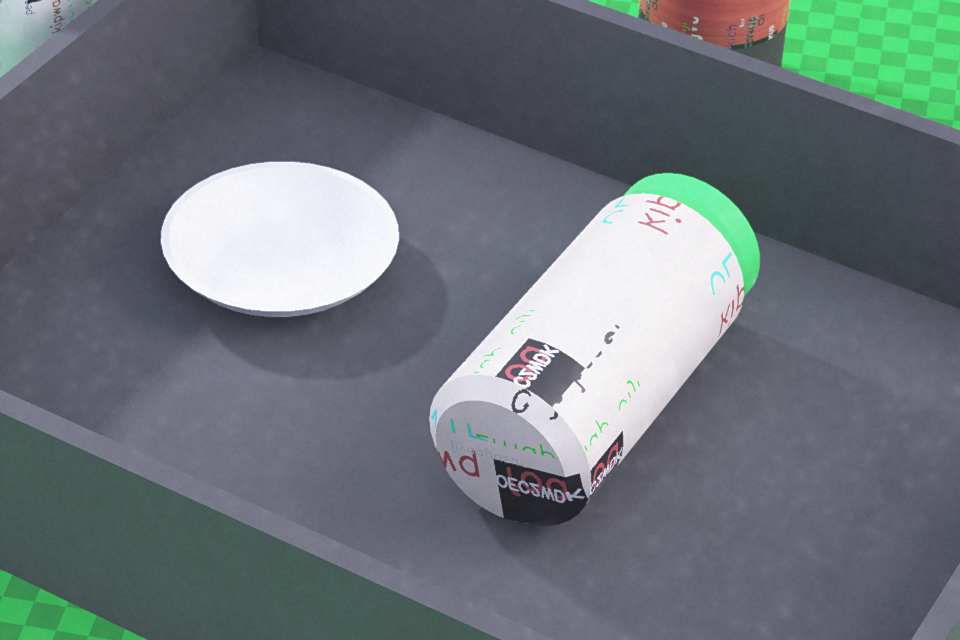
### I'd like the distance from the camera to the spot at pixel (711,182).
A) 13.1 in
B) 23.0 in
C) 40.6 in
C) 40.6 in

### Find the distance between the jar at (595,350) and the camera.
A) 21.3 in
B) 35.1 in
B) 35.1 in

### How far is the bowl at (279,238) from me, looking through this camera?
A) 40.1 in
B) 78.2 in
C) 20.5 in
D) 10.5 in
A) 40.1 in

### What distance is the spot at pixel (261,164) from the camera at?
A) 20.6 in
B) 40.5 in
B) 40.5 in

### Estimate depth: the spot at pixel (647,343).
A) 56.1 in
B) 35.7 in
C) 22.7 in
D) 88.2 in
B) 35.7 in

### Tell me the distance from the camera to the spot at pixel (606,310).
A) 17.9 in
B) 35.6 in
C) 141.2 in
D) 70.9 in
B) 35.6 in

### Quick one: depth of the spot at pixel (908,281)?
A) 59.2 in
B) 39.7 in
B) 39.7 in

